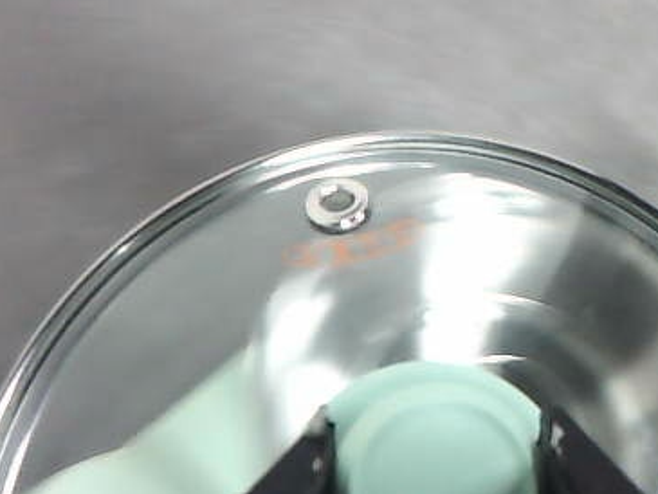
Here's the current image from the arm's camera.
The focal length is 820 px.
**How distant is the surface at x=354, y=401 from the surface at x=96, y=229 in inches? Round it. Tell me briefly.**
The straight-line distance between the surface at x=96, y=229 and the surface at x=354, y=401 is 13 inches.

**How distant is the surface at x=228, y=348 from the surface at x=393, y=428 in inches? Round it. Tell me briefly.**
The straight-line distance between the surface at x=393, y=428 and the surface at x=228, y=348 is 3 inches.

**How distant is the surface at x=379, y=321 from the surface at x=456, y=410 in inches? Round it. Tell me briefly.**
The straight-line distance between the surface at x=456, y=410 and the surface at x=379, y=321 is 3 inches.

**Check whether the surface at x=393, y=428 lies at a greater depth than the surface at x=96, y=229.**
no

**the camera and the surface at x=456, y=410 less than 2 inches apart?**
no

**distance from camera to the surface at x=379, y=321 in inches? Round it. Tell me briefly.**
The depth of the surface at x=379, y=321 is 7 inches.

